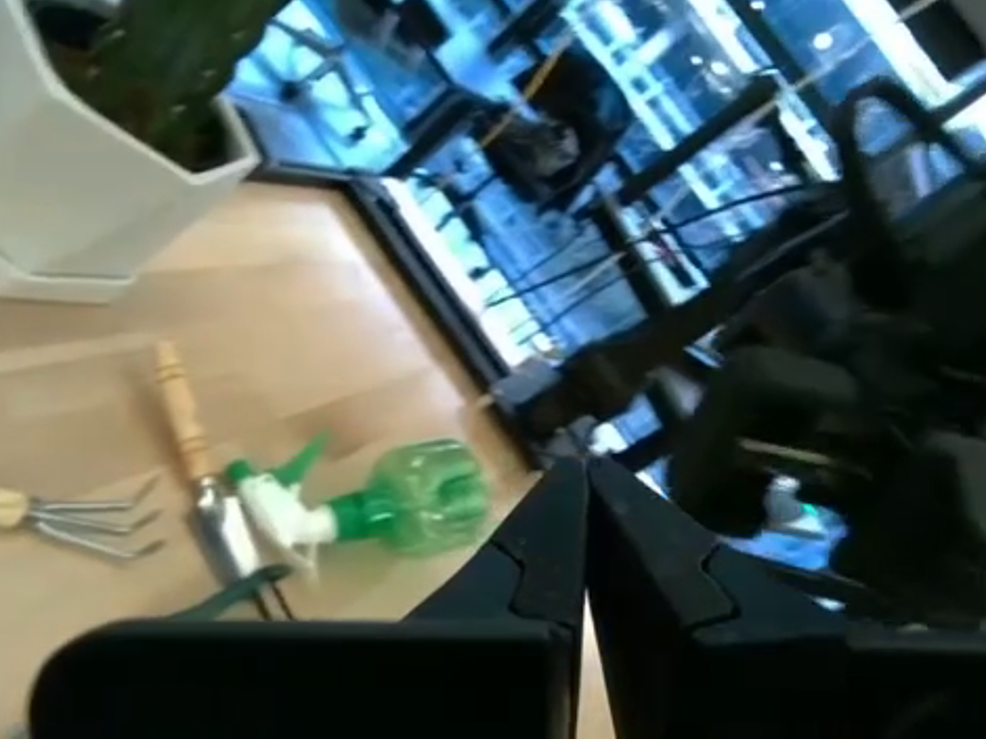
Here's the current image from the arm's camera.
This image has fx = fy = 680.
- Which way, and how far, should the hand shift sideways to be centered on the cactus?
- Left by 18.7 centimeters.
- How far must the end effector move forward until its tips are level with the cactus?
- About 29.0 centimeters.
